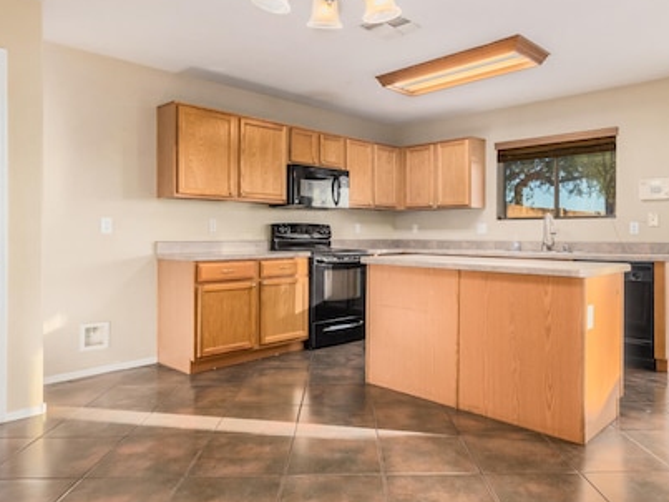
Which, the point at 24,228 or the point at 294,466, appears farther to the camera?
the point at 24,228

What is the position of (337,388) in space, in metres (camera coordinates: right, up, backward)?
(0.03, -0.93, -3.46)

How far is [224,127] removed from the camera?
424 centimetres

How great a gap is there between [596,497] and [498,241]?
11.9ft

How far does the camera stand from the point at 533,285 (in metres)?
2.62

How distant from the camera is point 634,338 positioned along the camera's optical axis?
3.99 m

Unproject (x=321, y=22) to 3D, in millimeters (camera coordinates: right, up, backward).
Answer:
(-55, 969, -2066)

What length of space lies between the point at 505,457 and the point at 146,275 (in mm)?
3055

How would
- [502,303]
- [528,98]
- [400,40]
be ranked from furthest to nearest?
1. [528,98]
2. [400,40]
3. [502,303]

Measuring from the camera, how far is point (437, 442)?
2.54 meters

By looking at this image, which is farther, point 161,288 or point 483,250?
point 483,250

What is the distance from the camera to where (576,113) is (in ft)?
15.7

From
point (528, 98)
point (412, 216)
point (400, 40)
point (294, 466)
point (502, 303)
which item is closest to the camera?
point (294, 466)

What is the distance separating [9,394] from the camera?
9.64 feet

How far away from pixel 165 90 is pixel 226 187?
0.96 meters

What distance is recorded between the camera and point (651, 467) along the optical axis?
2258mm

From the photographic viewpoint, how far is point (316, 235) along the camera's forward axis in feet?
17.6

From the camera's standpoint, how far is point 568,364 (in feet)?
8.24

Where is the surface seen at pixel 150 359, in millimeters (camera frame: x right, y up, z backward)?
(-1506, -883, -4196)

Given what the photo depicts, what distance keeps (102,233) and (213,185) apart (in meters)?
0.92

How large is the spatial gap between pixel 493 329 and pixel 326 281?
6.94 feet

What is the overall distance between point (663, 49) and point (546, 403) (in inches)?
110

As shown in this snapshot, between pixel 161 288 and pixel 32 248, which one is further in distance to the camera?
pixel 161 288
